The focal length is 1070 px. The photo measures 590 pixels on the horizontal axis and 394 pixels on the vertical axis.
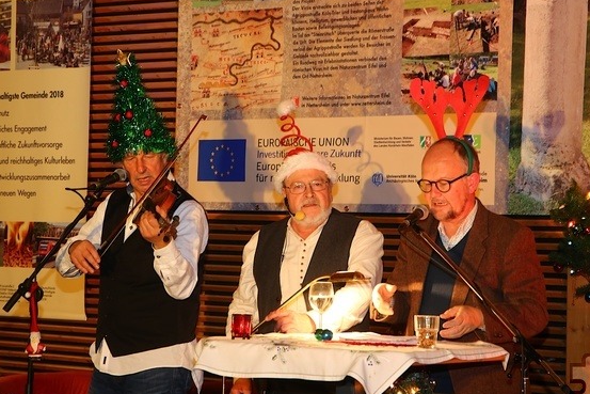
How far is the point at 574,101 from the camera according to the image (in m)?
6.27

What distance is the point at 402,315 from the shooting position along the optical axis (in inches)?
192

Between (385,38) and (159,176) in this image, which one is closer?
(159,176)

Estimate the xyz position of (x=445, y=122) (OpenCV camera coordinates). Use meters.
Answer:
(0.94, -0.46, 6.64)

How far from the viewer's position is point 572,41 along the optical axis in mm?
6303

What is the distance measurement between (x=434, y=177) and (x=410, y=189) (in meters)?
1.93

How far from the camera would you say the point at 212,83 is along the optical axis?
7531 mm

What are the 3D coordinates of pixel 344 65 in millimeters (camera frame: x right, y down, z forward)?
(325, -870, 7078)

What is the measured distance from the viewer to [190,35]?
25.1ft

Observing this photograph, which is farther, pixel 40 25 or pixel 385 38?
pixel 40 25

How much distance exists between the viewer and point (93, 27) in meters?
8.13

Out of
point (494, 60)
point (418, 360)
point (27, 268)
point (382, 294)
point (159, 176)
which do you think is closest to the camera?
point (418, 360)

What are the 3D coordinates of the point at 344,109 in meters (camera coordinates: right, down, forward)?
(0.32, -0.58, 7.05)

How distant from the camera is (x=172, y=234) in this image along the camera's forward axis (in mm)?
4958

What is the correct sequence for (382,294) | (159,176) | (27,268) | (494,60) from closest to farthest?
(382,294) < (159,176) < (494,60) < (27,268)

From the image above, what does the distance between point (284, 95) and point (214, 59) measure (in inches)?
24.9

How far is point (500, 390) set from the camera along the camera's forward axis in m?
4.61

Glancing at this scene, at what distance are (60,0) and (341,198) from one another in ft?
9.34

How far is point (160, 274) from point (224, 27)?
293cm

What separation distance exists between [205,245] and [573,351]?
228 cm

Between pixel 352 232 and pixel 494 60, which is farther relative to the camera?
pixel 494 60

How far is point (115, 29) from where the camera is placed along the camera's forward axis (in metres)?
8.06

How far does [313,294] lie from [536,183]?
2.26 meters
